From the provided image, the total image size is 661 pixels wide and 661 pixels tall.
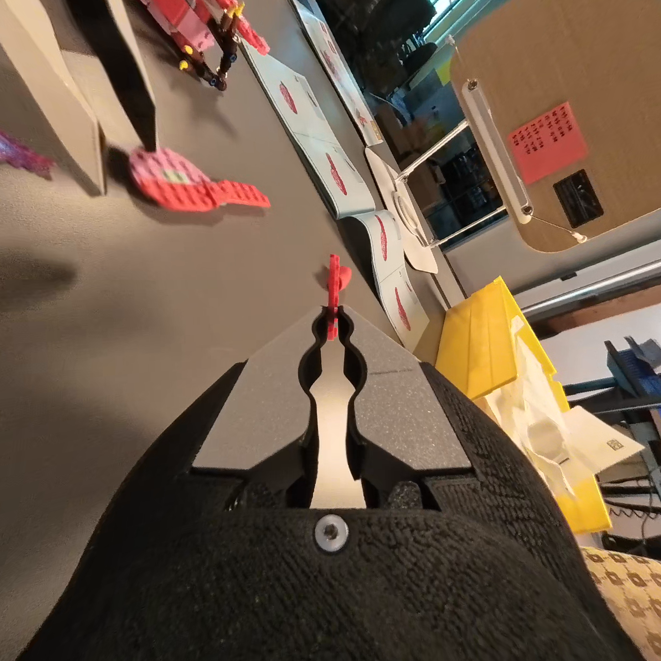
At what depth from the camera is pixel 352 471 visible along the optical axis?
0.20 m

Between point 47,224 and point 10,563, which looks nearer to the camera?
point 10,563

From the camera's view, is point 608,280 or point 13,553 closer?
point 13,553

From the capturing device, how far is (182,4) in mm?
196

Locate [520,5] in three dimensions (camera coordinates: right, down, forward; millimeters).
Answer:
(255, -435, 387)

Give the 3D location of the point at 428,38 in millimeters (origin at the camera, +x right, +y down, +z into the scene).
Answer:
(1516, -4491, 4462)

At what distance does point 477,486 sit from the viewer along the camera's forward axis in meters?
0.06

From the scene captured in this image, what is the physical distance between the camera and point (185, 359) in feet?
0.47

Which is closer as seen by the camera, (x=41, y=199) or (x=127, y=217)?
(x=41, y=199)

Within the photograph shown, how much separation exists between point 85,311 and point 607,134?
0.60 metres

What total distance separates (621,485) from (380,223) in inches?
133.74

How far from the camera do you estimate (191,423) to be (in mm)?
75

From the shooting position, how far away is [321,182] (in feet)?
1.03

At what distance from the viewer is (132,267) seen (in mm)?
140

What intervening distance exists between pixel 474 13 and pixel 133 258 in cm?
649.0

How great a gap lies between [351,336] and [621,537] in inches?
167.32

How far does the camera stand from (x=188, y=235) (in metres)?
0.17

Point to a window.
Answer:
(442, 6)
